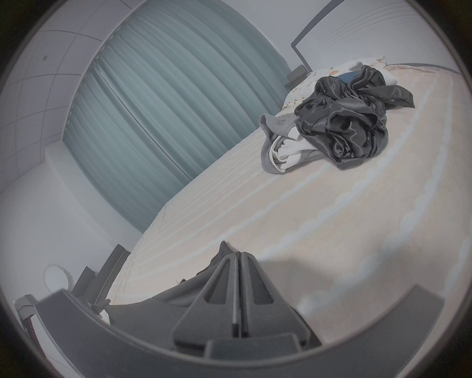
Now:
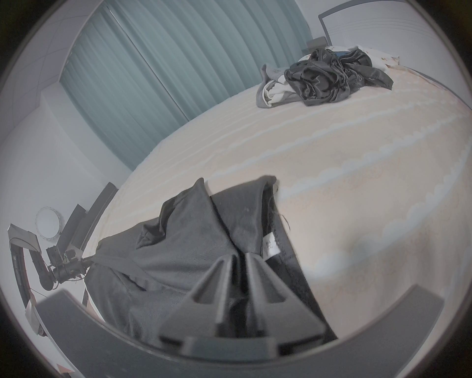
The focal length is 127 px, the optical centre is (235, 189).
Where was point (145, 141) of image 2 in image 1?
[150, 202]
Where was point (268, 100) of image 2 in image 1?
[280, 163]
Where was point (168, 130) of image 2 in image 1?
[172, 190]
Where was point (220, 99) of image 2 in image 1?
[218, 154]
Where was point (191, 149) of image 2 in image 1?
[192, 239]
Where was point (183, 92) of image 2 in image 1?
[181, 152]
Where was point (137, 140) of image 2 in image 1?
[142, 201]
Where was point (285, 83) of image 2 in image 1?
[300, 138]
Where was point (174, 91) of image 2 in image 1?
[172, 151]
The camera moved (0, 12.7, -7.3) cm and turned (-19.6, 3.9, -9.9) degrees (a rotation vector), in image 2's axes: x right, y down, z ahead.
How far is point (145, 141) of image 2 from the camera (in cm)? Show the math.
Match in image 1: (150, 202)
Lens distortion: too large to triangulate
Depth by eye ≈ 163.7 cm
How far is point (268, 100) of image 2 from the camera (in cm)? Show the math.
Match in image 1: (280, 163)
Lens distortion: too large to triangulate
Depth by eye ≈ 30.4 cm
